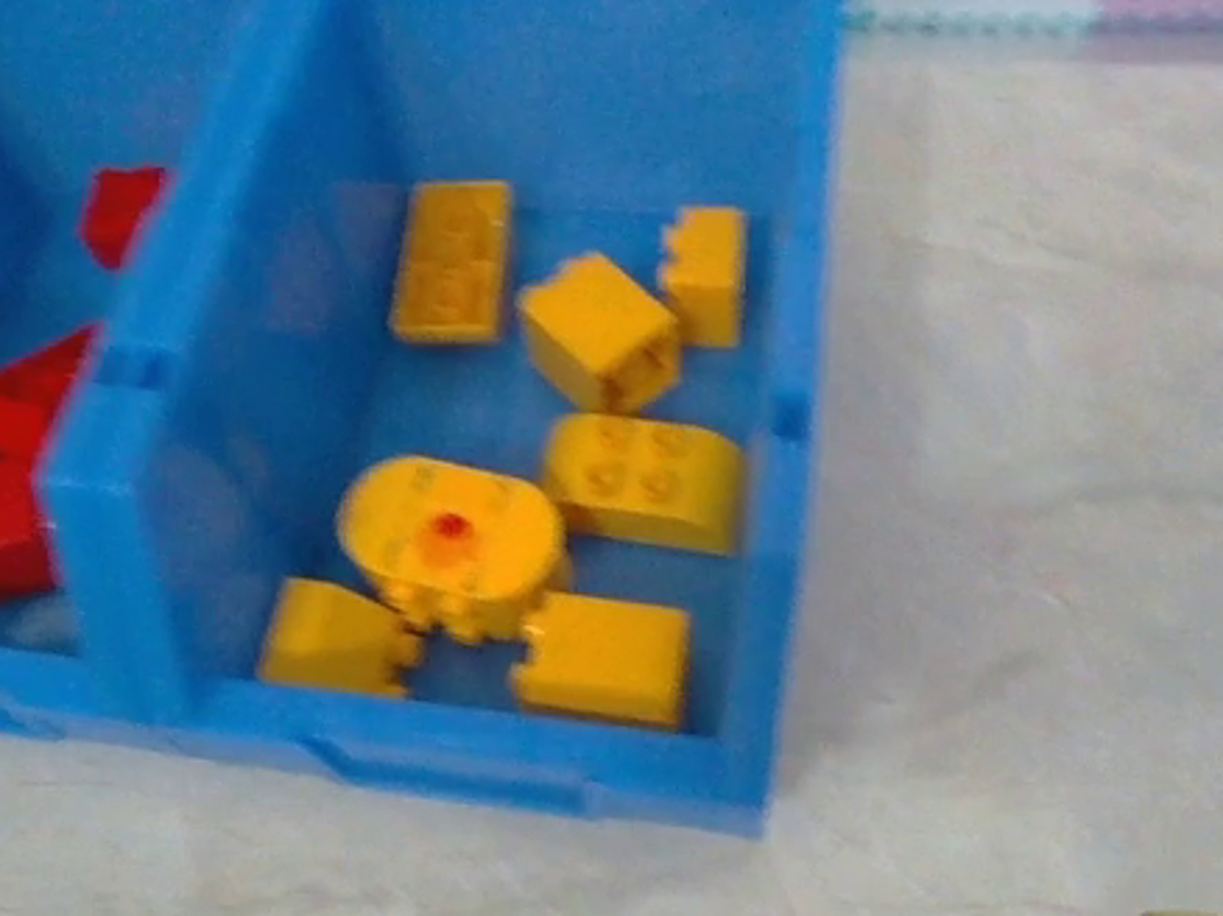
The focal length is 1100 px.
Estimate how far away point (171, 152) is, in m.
0.40
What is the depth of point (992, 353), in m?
0.36
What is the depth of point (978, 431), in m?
0.34
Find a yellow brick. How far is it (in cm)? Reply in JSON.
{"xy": [601, 333], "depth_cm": 33.5}
